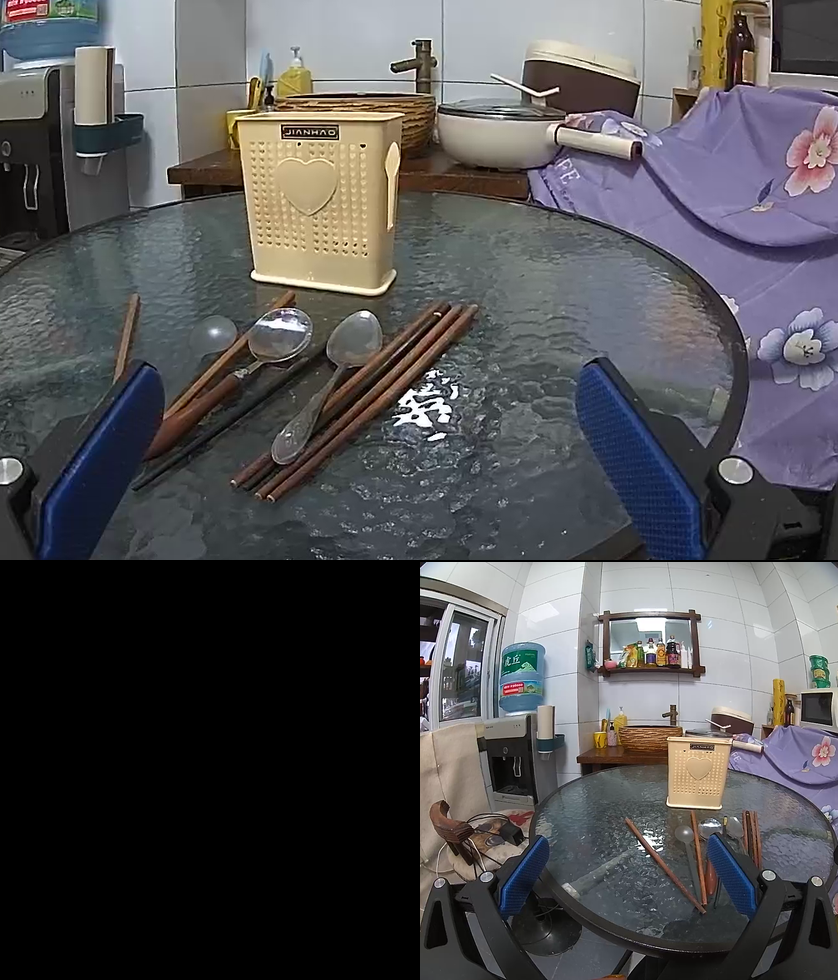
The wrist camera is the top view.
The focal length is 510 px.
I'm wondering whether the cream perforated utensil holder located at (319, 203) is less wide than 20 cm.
yes
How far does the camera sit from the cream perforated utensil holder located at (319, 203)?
44.4 cm
